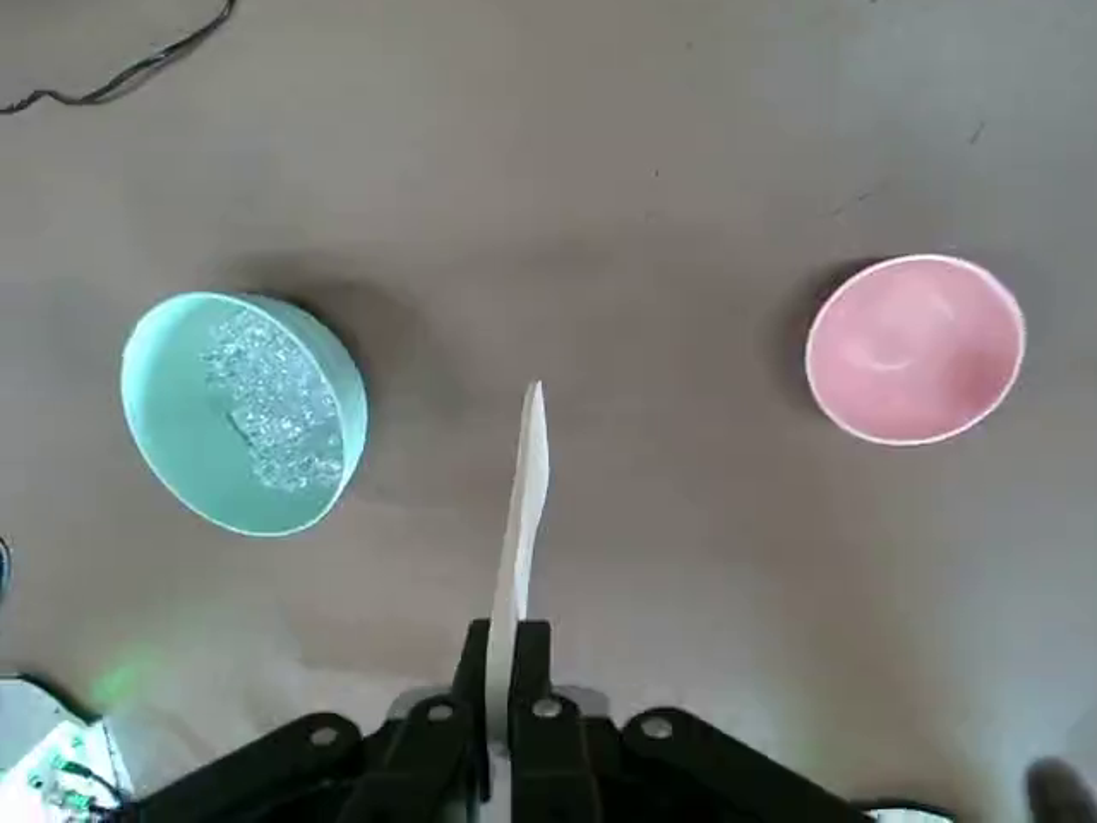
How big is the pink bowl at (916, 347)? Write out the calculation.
True span ≈ 11.7 cm
Opposite edges: (915, 256), (915, 443)
Apparent span = 443 - 256 = 187 px
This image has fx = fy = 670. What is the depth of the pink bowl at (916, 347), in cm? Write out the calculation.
Distance = focal length × true span / apparent span = 670 × 11.7 / 187 = 41.9 cm
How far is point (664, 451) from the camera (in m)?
0.53
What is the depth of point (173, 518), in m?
0.70
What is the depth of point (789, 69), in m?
0.41
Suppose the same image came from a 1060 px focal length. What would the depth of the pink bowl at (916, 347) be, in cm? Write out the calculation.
Distance = focal length × true span / apparent span = 1060 × 11.7 / 187 = 66.3 cm
